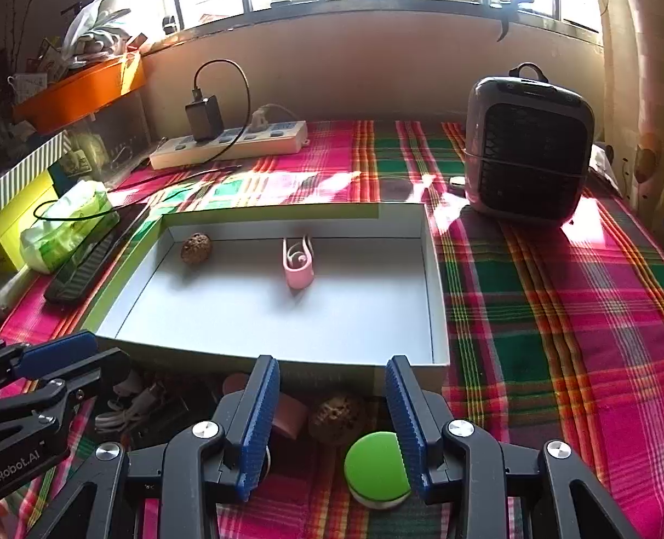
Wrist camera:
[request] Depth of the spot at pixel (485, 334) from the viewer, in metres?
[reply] About 0.205 m
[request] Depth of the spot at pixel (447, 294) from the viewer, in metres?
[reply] About 0.235 m
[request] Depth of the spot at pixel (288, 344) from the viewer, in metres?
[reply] About 0.215 m
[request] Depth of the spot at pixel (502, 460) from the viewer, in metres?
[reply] About 0.061 m
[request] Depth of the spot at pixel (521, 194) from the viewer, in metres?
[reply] About 0.260 m
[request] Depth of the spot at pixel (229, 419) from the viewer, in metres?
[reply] About 0.081 m
